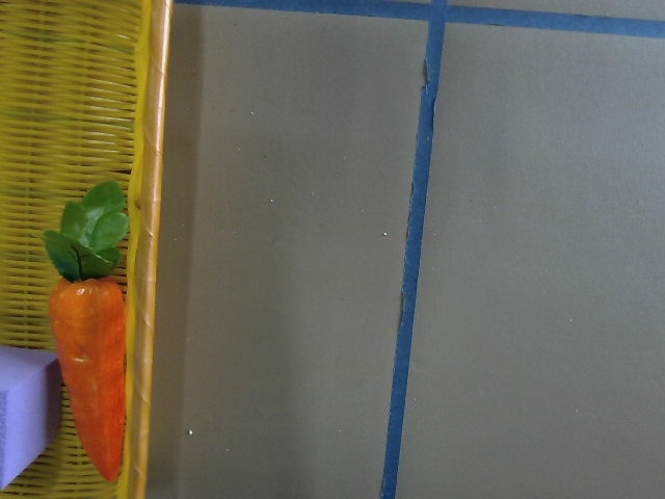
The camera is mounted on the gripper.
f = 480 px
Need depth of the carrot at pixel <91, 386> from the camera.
29.3 cm.
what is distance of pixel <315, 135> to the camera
30.8 cm.
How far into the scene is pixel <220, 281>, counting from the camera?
32.1 cm.
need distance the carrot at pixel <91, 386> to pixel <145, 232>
11.1 cm.
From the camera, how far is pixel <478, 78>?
30.2 cm.
